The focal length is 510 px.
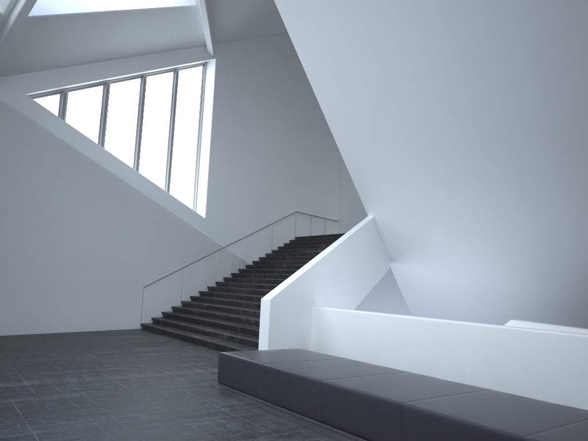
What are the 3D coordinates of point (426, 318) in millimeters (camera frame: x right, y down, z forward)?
(2400, 1767, 9193)

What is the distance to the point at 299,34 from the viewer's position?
11254mm

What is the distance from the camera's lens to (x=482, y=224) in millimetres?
11765

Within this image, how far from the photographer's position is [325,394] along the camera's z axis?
5.45 m

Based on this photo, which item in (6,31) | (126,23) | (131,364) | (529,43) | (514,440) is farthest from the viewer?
(126,23)

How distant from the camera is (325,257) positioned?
12.5 metres

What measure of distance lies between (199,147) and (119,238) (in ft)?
16.1

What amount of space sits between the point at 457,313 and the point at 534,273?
4905 millimetres

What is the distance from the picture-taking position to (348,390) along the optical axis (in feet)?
17.0

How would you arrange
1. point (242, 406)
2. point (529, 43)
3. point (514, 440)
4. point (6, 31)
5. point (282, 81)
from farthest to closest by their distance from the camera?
point (282, 81) > point (6, 31) > point (529, 43) > point (242, 406) > point (514, 440)

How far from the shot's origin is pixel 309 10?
10.4m

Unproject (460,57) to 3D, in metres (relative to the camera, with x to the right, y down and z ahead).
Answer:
(2.82, -2.75, 8.62)

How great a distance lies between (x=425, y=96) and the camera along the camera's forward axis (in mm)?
9934

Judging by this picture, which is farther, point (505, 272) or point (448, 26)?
point (505, 272)

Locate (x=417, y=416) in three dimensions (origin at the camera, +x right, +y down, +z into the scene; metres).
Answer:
(1.08, 1.72, 4.48)

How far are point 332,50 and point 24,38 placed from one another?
7.24 m

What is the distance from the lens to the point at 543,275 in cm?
1158

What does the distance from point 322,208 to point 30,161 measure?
1329 cm

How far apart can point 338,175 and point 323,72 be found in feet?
43.5

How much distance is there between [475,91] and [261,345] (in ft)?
20.5

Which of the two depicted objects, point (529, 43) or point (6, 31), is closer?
point (529, 43)

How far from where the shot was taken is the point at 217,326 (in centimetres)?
1321

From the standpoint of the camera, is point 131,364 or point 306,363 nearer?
point 306,363
